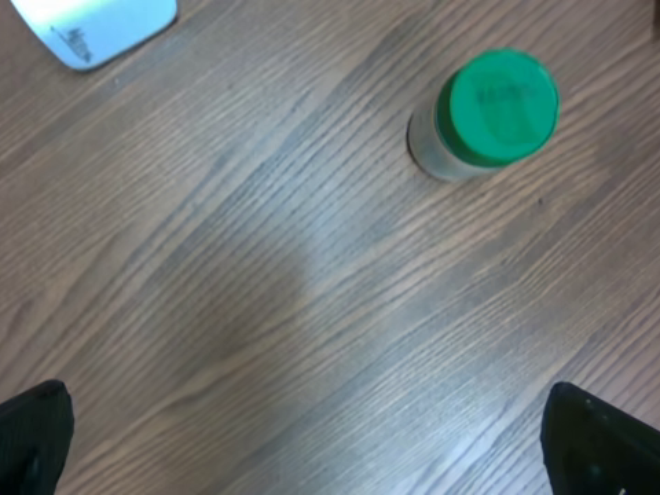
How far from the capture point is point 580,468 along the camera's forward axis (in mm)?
83

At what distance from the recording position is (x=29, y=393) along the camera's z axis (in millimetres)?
76

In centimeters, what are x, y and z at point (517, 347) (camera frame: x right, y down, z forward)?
(14.5, 7.7, 35.6)

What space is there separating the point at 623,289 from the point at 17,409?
0.41 metres

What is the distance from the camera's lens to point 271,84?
0.33 m

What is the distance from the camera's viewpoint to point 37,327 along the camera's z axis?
12.32 inches

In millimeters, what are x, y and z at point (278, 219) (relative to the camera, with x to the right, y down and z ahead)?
(-39, -21, 333)

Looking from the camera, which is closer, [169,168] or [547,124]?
[547,124]

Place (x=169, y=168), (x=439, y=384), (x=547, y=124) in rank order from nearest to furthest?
(x=547, y=124) → (x=169, y=168) → (x=439, y=384)

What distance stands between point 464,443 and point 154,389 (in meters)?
0.24

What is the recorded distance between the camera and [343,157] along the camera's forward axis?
0.34 metres

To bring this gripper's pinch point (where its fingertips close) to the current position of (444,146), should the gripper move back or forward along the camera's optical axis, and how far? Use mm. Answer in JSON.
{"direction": "forward", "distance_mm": 187}

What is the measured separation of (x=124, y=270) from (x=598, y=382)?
1.236ft

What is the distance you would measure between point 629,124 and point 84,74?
0.42 meters

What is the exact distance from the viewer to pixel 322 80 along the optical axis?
0.34m

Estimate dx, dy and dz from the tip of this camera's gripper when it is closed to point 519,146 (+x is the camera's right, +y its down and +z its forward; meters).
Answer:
(0.116, -0.092, 0.170)

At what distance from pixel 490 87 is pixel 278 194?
0.16 metres

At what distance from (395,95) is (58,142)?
9.95 inches

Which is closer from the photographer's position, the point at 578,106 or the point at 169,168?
the point at 169,168

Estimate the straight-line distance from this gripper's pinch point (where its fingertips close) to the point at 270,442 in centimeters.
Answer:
26.7

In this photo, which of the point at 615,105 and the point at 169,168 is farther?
the point at 615,105

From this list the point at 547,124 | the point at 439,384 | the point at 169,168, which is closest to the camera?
the point at 547,124

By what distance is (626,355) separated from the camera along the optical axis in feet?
1.20

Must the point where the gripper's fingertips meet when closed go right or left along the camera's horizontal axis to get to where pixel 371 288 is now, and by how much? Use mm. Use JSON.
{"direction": "right", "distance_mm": 39}

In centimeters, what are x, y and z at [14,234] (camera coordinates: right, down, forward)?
(-23.1, -1.0, 31.1)

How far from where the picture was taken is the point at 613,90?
362 mm

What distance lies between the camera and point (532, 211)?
35.6 cm
